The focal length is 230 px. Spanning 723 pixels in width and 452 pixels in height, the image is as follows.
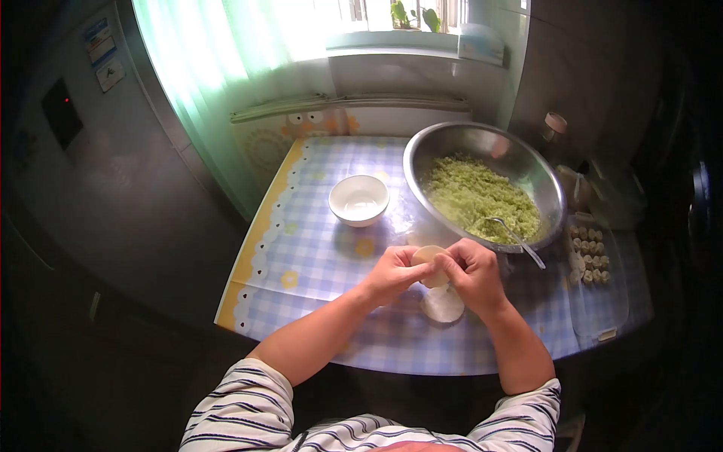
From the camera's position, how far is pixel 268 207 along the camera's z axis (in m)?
0.511

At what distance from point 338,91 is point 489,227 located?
541 mm

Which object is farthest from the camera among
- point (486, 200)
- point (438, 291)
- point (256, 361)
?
point (486, 200)

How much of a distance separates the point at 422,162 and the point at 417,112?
200 millimetres

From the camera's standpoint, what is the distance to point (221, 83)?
0.599 meters

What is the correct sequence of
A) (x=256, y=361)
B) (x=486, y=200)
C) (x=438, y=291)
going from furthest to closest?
(x=486, y=200)
(x=438, y=291)
(x=256, y=361)

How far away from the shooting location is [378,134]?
62.7 cm

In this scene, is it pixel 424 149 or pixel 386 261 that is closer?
pixel 386 261

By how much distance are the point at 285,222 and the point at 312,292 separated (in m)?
0.174

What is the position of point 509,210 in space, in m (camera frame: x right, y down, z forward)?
(0.326, -0.019, 0.414)

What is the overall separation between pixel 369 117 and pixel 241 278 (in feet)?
1.690

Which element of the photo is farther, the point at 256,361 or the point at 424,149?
the point at 424,149

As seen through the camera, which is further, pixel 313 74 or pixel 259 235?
pixel 313 74

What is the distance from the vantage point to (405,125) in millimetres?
596

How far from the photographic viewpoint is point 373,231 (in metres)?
0.447

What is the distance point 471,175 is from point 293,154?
0.472 meters

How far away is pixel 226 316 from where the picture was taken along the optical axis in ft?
1.188

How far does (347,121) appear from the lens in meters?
0.627

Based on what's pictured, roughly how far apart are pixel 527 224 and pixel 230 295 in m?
0.617

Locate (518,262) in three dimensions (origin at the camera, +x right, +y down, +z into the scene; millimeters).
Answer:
(315, 84, 362)

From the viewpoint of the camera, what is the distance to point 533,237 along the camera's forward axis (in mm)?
357

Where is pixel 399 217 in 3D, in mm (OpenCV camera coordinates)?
(79, -2, 421)

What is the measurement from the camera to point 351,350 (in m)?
0.321
